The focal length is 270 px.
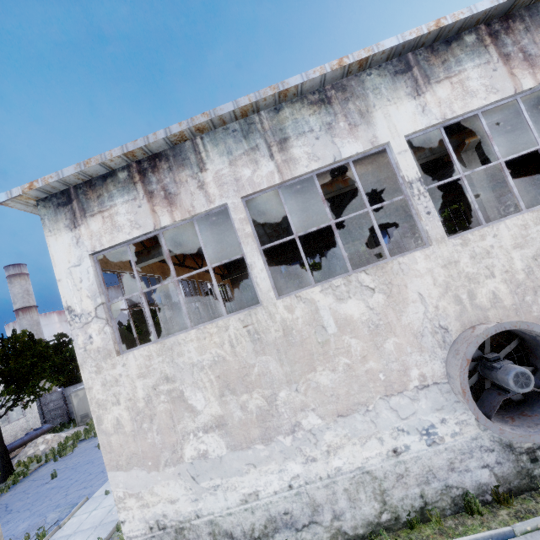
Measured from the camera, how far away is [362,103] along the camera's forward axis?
6477 millimetres

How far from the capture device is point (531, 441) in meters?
4.97

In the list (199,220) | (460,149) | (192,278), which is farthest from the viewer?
(192,278)

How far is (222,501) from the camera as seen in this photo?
6035mm

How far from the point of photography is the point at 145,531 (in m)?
6.13

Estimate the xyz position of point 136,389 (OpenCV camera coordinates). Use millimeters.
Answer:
(-3177, 2836, 6414)

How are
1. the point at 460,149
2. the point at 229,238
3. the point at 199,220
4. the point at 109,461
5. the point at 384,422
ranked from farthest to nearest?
the point at 229,238, the point at 199,220, the point at 460,149, the point at 109,461, the point at 384,422

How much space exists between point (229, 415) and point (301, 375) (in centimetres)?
191

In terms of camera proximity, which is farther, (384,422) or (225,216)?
(225,216)

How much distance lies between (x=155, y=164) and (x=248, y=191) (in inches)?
98.6

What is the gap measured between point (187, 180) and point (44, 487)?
18905mm

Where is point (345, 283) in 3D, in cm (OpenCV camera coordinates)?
(173, 32, 618)

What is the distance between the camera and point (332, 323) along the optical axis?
6129mm

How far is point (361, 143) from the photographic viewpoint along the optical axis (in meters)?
6.40

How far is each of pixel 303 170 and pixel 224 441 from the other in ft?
21.6

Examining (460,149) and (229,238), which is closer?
(460,149)

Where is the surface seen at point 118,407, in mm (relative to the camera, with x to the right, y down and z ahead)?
(-3600, 3279, 6418)

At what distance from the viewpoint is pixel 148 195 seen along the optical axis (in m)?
6.78

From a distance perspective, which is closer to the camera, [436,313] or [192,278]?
[436,313]

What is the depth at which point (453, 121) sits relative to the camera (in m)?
6.40

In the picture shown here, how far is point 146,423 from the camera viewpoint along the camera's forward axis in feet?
20.8

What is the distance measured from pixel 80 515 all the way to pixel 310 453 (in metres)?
11.0

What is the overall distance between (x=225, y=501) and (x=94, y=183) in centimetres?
824
